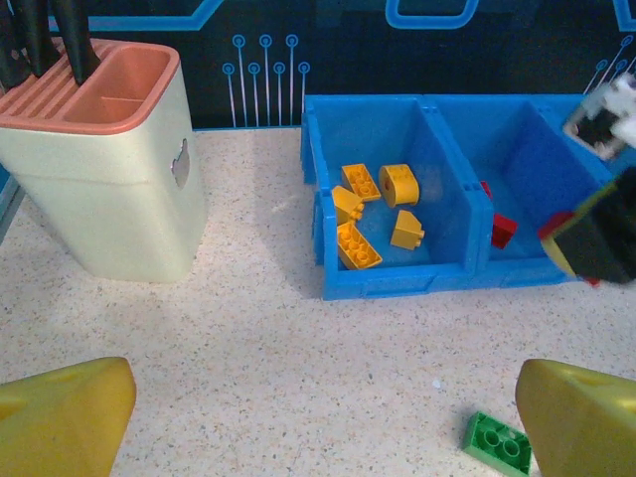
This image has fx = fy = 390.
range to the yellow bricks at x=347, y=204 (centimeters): 46.7
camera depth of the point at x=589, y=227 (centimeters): 26.2
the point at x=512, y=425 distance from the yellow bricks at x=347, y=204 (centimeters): 28.0
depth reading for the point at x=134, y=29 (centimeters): 50.5
